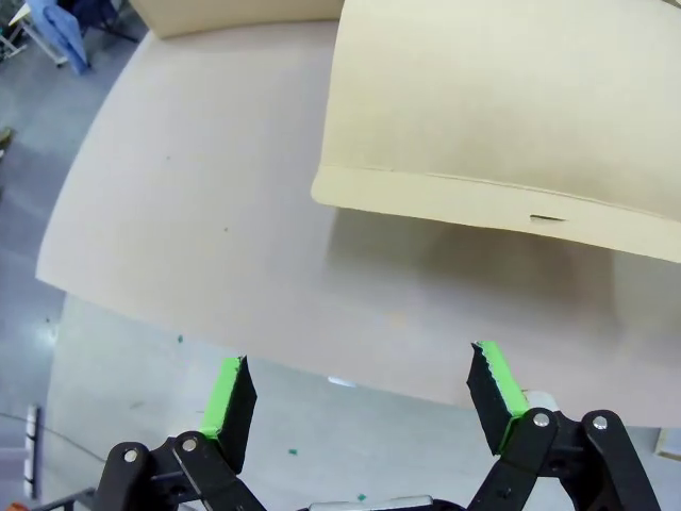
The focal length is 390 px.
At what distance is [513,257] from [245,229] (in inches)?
6.86

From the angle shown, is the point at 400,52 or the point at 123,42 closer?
the point at 400,52

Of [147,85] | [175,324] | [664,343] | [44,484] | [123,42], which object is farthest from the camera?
[123,42]

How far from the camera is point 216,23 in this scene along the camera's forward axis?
324 mm

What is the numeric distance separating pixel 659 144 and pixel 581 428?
0.461ft

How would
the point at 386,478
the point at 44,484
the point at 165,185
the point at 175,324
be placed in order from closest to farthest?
the point at 175,324, the point at 165,185, the point at 386,478, the point at 44,484

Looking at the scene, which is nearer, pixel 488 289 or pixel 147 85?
pixel 488 289

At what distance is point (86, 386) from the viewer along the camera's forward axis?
1184 mm

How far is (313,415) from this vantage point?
1.036 m

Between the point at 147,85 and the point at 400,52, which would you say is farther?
the point at 147,85

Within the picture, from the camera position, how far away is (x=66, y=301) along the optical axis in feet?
4.280

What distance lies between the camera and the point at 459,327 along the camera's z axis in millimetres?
210

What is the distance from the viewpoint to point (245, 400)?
122 mm

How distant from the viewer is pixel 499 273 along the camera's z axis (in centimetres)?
21.4

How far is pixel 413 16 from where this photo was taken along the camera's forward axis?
180 millimetres

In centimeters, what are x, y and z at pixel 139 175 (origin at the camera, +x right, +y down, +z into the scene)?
(-17.3, -7.4, 29.8)

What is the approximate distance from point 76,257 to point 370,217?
261 mm

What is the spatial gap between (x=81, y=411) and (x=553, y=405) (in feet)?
5.208

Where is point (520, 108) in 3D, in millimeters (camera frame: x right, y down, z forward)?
(85, -72, 159)

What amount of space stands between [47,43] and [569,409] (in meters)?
2.866

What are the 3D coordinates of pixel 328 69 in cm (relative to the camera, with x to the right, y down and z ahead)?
(-1.0, -15.4, 28.5)

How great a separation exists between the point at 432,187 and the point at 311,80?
0.172 meters

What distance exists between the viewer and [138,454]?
83 mm
